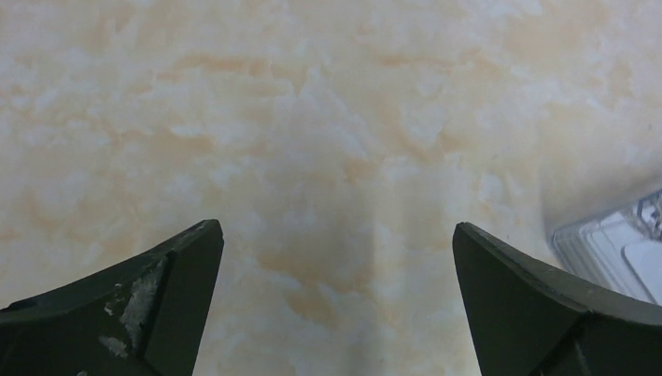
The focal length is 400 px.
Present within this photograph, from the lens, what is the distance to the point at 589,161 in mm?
223

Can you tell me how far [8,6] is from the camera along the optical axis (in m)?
0.234

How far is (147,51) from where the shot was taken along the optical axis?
0.229m

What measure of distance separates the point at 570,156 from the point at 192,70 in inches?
8.57

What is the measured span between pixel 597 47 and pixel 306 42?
0.180m

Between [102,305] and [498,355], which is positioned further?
[498,355]

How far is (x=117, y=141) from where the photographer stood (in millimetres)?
212

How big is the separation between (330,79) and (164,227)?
4.70 inches

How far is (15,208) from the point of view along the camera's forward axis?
199 millimetres

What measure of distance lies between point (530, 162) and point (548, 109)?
0.119ft

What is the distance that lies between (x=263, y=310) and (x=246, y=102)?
0.362ft

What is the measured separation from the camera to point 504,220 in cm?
21.1

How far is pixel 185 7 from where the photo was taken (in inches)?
9.42

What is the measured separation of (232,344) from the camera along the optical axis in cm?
18.6

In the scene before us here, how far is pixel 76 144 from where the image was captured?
211 millimetres

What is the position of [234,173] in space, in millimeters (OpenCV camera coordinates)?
(-50, -8, 211)

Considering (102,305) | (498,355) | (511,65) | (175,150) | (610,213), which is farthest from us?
(511,65)

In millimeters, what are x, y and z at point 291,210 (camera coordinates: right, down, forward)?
(-20, 12, 206)

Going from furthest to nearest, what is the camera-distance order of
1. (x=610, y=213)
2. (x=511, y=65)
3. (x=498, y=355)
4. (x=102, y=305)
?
(x=511, y=65) → (x=610, y=213) → (x=498, y=355) → (x=102, y=305)

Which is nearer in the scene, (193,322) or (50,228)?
(193,322)

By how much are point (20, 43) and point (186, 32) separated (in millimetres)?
93

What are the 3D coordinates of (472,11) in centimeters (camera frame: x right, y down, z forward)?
(8.9, -11.0, 24.9)

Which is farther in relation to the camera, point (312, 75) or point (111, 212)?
point (312, 75)
